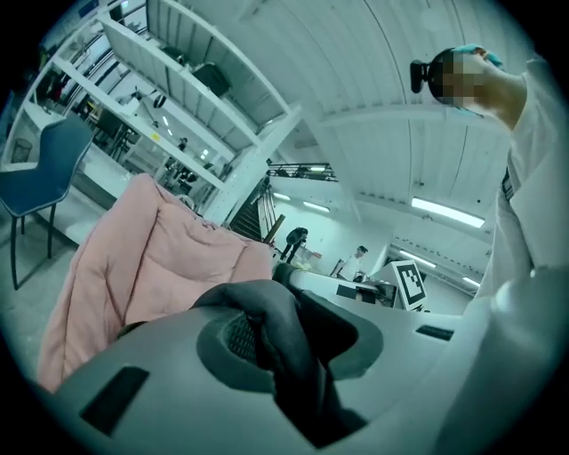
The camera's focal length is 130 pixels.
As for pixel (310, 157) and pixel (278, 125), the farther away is pixel (310, 157).
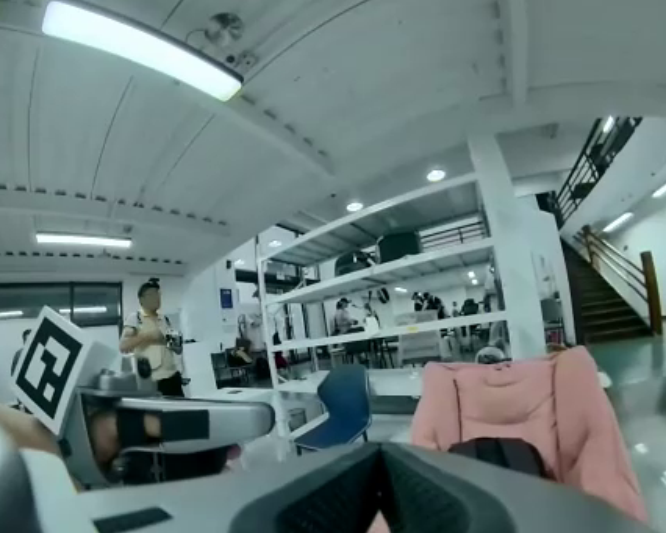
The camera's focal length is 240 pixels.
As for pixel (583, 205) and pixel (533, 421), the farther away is pixel (583, 205).
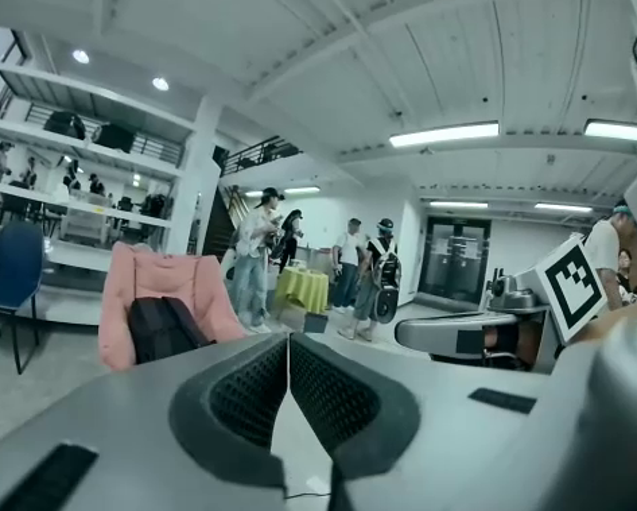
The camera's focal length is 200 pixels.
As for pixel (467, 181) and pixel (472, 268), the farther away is pixel (472, 268).
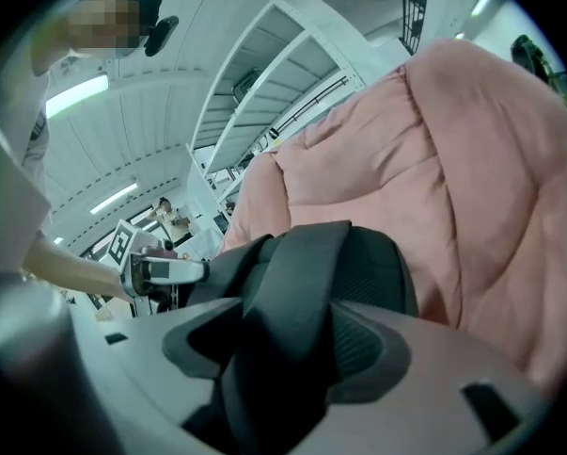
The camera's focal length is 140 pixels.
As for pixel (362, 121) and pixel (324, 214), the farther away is pixel (324, 214).
